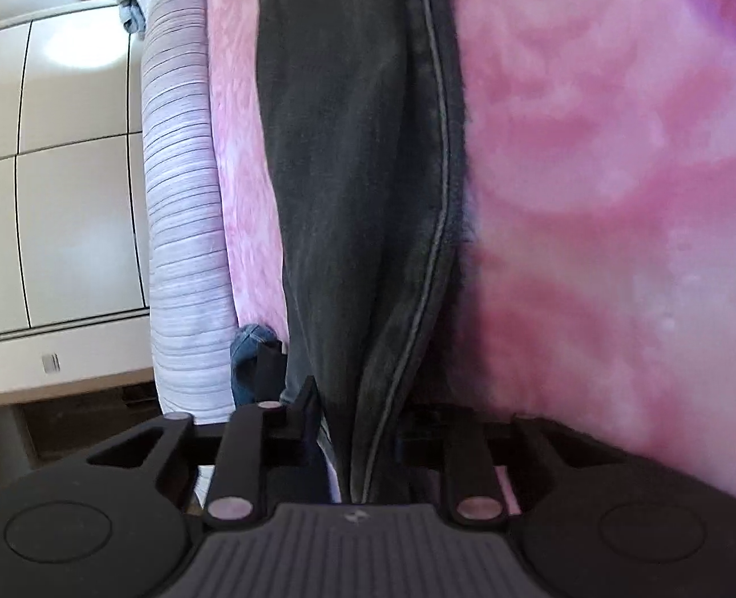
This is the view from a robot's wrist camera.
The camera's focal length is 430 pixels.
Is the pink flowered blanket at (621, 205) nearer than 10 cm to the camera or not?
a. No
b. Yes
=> b.
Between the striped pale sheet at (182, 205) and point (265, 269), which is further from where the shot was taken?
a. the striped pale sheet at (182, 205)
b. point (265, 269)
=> a.
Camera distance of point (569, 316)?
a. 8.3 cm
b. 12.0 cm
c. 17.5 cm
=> a.
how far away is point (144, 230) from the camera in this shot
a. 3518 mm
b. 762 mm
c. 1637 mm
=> c.
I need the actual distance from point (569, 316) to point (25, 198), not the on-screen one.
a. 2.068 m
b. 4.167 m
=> a.
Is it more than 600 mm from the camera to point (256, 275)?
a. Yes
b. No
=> b.
